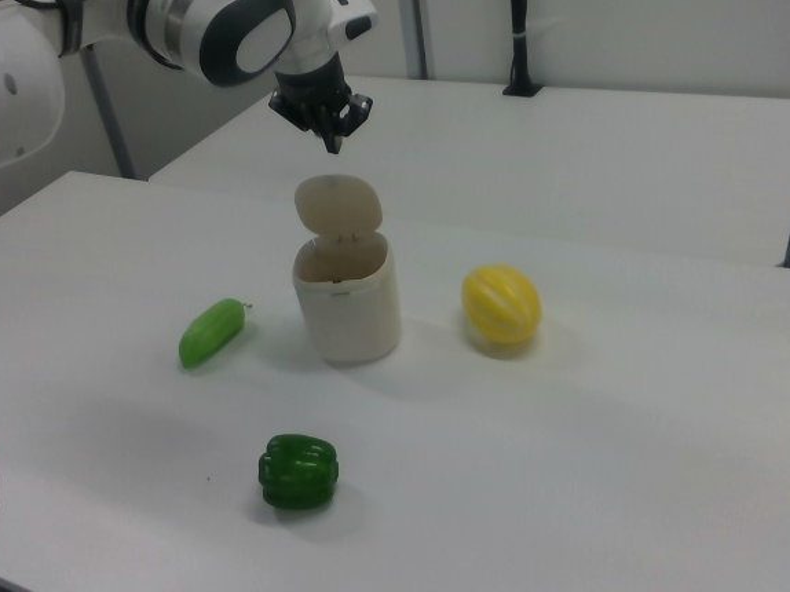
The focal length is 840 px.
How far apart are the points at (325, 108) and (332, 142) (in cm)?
8.0
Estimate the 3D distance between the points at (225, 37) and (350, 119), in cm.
26.2
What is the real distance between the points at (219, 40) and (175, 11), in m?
0.051
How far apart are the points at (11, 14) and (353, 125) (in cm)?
42.9
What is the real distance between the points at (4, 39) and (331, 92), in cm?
39.5
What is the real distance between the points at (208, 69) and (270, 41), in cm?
6.4
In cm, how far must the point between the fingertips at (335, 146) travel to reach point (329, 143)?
2.0
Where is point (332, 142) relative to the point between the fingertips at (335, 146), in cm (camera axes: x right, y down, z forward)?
-0.1, -0.1, -2.7
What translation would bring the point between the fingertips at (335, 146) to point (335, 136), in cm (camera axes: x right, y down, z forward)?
0.3, -0.8, -3.2
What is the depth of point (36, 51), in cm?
61.8
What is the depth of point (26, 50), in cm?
61.2
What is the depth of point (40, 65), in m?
0.617
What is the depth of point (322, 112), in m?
0.978
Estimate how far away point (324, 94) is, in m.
0.934
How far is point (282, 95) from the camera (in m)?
0.996
